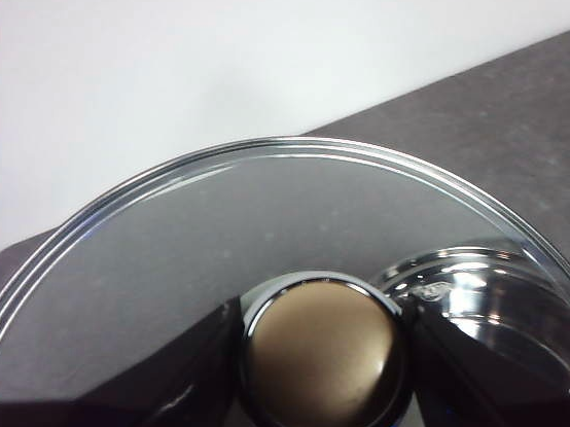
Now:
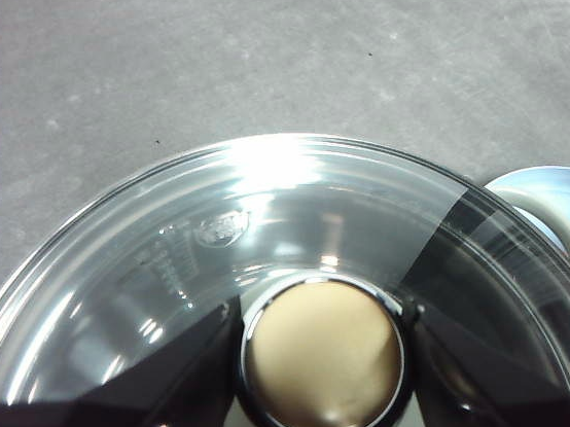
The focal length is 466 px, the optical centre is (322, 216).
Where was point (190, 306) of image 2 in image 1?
hidden
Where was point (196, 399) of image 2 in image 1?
on the gripper
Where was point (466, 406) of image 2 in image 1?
on the gripper
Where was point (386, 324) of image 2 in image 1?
moved
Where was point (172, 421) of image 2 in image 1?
on the gripper
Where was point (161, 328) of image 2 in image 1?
hidden
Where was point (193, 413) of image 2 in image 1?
on the gripper
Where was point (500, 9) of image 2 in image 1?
out of view
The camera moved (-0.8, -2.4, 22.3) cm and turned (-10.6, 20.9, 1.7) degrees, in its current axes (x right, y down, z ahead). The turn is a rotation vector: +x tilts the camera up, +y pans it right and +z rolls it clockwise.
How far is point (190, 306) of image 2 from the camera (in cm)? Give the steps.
Same point in image 1: hidden, so can't triangulate
Estimated depth ~ 22.4 cm
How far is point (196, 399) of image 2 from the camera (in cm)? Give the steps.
Same point in image 1: it moves with the camera, so can't triangulate
Estimated depth ~ 10.0 cm
